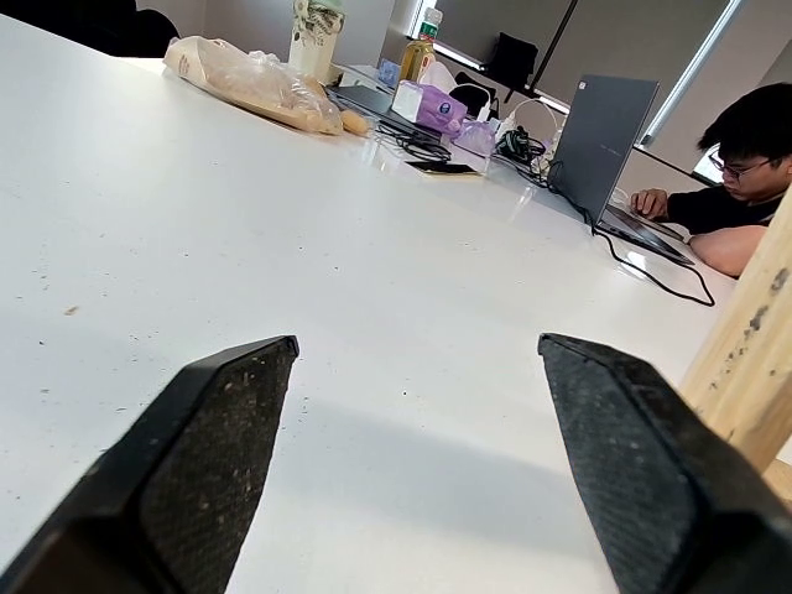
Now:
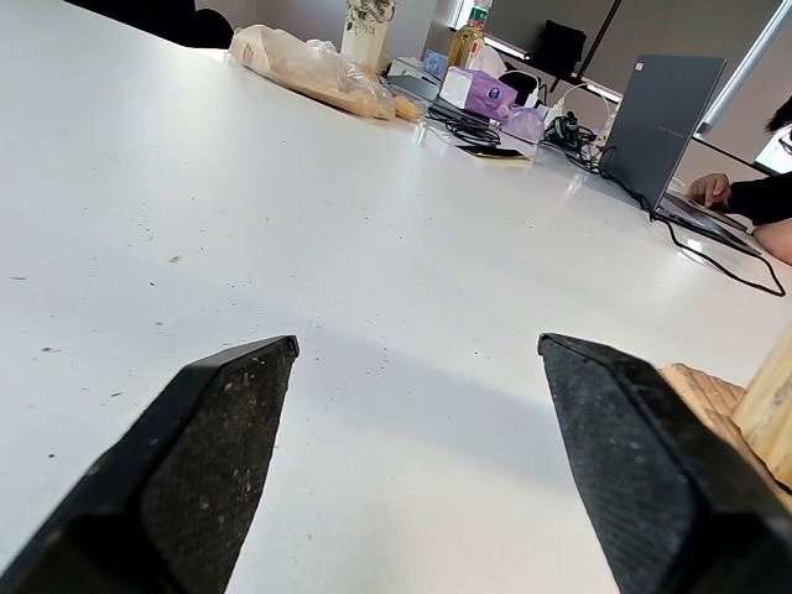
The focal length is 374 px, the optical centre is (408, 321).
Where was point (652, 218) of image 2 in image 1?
[594, 232]
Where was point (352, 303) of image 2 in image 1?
hidden
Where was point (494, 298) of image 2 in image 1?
[431, 330]
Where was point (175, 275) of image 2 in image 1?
[70, 329]
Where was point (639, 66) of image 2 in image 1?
[582, 85]
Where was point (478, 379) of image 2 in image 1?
[406, 423]
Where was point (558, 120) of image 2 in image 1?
[509, 134]
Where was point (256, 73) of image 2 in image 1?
[194, 85]
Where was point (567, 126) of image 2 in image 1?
[517, 140]
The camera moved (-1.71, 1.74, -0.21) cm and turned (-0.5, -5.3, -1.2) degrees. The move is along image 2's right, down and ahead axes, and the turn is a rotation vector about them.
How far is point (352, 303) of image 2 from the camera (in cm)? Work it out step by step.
Match in image 1: hidden, so can't triangulate
Depth ≈ 17.3 cm
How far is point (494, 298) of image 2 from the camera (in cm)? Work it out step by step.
Match in image 1: (431, 330)
Lens distortion: small
With the camera's turn undone = (431, 330) rotated by (0.5, 5.3, 1.2) degrees = (466, 328)
Parallax in y = 328 − 298 = 30 px
Pixels from centre = 328 − 321 = 7 px
Depth = (focal length × move down − pixels from centre × move ahead) ÷ parallax = (374 × 1.74 − 7 × (-0.21)) ÷ 30 = (650.76 − (-1.47)) ÷ 30 = 652.23 ÷ 30 = 21.7 cm
